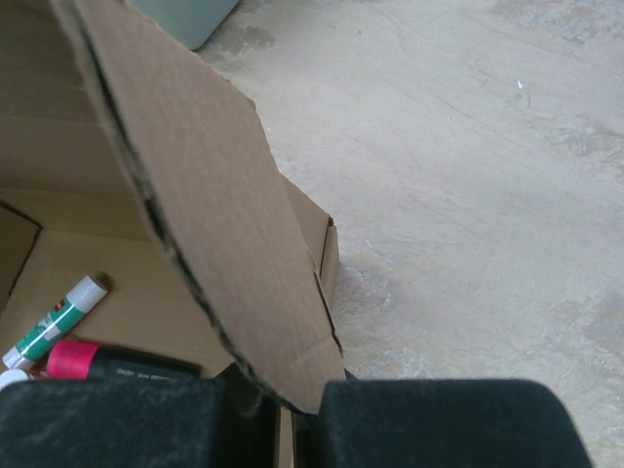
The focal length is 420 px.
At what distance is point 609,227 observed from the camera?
11.69 inches

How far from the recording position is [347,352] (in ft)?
0.922

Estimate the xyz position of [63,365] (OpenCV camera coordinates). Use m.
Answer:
(-0.170, 0.090, 0.277)

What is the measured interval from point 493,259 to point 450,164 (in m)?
0.080

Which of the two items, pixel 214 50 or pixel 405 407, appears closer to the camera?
pixel 405 407

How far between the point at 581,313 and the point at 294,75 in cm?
28.8

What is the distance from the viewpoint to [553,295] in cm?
28.3

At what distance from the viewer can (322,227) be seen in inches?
9.99

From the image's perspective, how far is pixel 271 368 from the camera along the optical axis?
0.062m

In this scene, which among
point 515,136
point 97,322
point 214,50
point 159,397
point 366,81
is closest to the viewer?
point 159,397

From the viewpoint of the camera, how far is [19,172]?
0.701ft

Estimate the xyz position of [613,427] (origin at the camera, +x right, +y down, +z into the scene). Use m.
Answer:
(0.174, 0.112, 0.250)

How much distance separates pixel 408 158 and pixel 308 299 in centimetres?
26.0

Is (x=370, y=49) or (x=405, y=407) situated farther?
(x=370, y=49)

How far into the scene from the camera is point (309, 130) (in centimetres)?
35.4

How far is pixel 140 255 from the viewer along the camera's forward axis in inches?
12.62

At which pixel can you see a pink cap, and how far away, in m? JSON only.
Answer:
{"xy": [72, 360], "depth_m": 0.278}

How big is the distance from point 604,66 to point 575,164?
0.098 m
